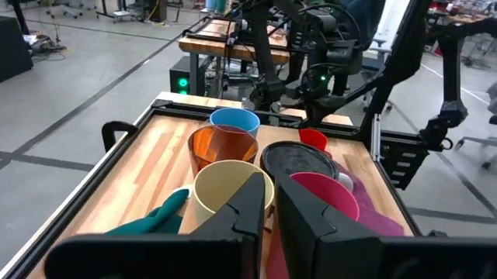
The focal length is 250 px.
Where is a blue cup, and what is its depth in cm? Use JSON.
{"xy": [238, 117], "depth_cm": 41.6}
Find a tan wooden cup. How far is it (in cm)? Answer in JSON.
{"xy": [221, 177], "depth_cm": 26.8}
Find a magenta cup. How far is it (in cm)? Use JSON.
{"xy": [321, 185], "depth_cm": 26.1}
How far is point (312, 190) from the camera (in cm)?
26.3
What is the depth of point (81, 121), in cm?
225.9
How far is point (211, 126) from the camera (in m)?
0.359
